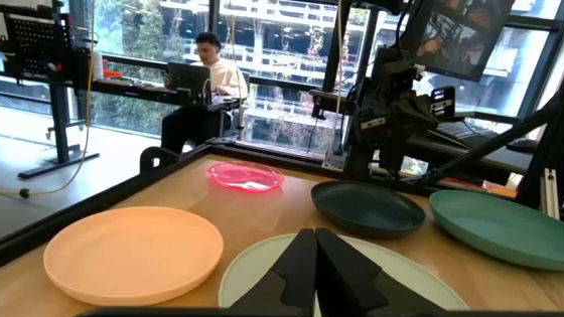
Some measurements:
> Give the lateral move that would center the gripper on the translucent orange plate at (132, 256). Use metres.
Left: 0.189 m.
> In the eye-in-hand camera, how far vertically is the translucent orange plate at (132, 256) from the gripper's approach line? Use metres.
Down: 0.157 m.
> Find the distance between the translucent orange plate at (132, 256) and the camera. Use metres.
0.387 m.
